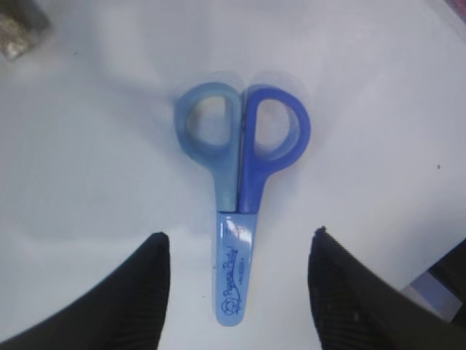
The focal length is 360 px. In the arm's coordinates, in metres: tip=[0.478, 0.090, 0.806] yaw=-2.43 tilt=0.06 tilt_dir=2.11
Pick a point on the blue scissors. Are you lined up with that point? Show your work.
Blue scissors: pixel (240, 169)
Where the gripper would land: (240, 206)
Offset right in the picture ≈ 0.000 m
Offset up in the picture ≈ 0.016 m
Picture right, in the arm's axes = (cos(yaw), sin(yaw)) = (cos(-2.43), sin(-2.43)) = (-0.757, -0.653)
Picture up, in the arm's axes = (-sin(yaw), cos(yaw)) = (0.653, -0.757)
Move = offset right · picture right + offset up · picture up = 0.000 · (-0.757, -0.653) + 0.016 · (0.653, -0.757) = (0.010, -0.012) m
Target = tip + move = (0.478, 0.090) + (0.010, -0.012) = (0.488, 0.078) m
Length of the move = √(0.010² + (-0.012)²) = 0.016 m
Lined up (within 0.02 m)? 0.016 < 0.02, so yes
